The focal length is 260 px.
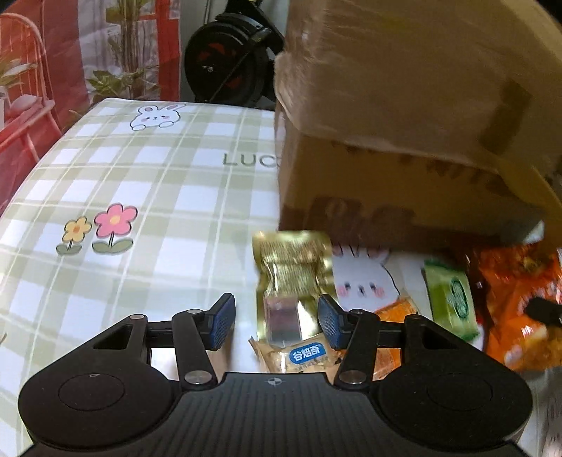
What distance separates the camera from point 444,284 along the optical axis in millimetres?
183

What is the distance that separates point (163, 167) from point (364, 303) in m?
0.221

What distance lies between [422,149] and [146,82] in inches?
36.17

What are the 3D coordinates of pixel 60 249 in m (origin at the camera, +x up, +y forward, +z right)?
(-0.009, 0.169, -0.184)

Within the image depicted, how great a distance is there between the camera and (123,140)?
0.266m

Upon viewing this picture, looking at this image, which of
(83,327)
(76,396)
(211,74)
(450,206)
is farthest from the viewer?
(211,74)

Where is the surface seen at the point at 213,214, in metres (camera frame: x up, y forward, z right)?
(0.020, 0.214, -0.053)

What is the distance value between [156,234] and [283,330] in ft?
0.400

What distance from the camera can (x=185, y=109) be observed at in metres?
0.322

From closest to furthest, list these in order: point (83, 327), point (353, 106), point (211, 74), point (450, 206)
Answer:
point (353, 106)
point (83, 327)
point (450, 206)
point (211, 74)

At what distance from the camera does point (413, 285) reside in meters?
0.199

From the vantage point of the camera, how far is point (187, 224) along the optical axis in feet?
0.671

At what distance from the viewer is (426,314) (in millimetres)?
183

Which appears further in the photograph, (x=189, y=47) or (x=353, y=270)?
(x=189, y=47)

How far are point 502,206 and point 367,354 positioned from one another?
7.90 inches

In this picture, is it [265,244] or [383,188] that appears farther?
[265,244]

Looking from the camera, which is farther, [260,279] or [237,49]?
[237,49]

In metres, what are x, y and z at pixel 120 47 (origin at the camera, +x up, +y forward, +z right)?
(0.573, 0.530, -0.471)

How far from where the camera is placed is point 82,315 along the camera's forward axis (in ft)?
0.470

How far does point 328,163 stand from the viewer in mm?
147

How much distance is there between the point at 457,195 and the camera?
160 millimetres

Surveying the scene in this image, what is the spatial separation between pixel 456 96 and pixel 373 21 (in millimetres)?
60

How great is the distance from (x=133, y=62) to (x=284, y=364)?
911 millimetres
